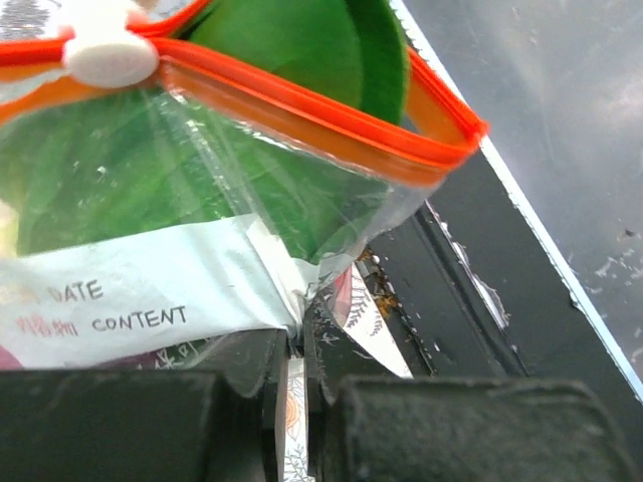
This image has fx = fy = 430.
Q1. Work out how far the zipper at (296, 105) is from pixel (191, 140).
A1. Around 2.2 cm, point to point.

Q2. Please estimate how far pixel (217, 212) lies from pixel (457, 330).
A2. Somewhere around 29.5 cm.

Q3. How much distance separates the camera from the zipper at (296, 105)?
A3. 8.0 cm or so.

Q4. Pixel (470, 200) farther than pixel (191, 140) by?
A4. 26.8 cm.

Q5. What depth would a depth sensor at the camera report for pixel (325, 357)?
A5. 8.7 cm or so.

Q6. How far does the camera sit from pixel (217, 212)?
A6. Its depth is about 8.8 cm.

